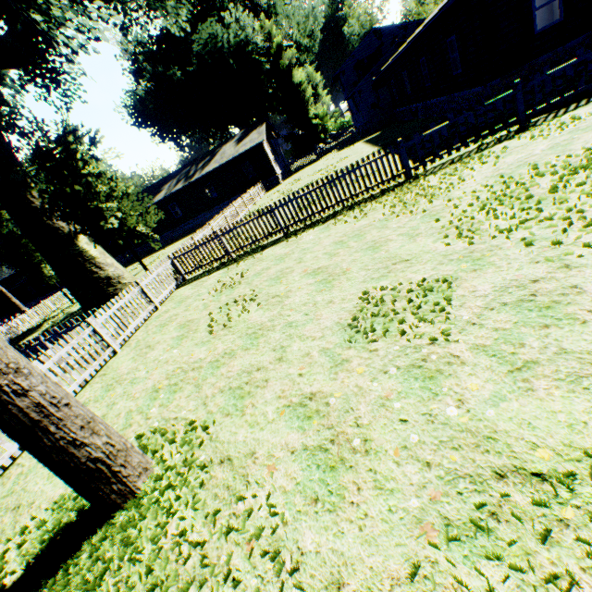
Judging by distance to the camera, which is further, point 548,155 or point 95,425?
point 548,155

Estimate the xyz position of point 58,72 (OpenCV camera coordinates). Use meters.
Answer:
(-19.04, -17.92, 23.75)

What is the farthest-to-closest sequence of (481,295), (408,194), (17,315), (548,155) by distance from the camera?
(17,315) > (408,194) > (548,155) > (481,295)

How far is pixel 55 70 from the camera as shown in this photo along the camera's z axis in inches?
952

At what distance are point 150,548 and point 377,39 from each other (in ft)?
169

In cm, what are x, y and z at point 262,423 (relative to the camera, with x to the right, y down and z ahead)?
(-43, 163, 379)

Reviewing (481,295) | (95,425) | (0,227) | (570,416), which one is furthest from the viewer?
(0,227)

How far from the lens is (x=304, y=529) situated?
2525 millimetres

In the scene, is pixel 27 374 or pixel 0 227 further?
pixel 0 227

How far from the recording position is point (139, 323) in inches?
395

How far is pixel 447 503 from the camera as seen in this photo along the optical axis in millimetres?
2227

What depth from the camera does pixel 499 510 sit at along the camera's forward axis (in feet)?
6.77

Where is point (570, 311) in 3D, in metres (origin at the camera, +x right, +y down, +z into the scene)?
(2.88, 0.16, 3.11)

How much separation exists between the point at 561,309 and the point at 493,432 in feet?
5.58

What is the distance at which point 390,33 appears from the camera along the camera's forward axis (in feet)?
124

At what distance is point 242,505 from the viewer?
9.74 ft

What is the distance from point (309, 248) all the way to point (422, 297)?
4.96 metres

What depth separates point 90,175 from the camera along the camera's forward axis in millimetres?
12148

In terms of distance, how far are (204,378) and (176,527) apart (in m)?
2.50

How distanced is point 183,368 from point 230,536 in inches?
150

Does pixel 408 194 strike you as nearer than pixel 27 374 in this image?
No

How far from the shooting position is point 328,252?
7.82 meters

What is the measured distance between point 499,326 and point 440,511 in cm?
209
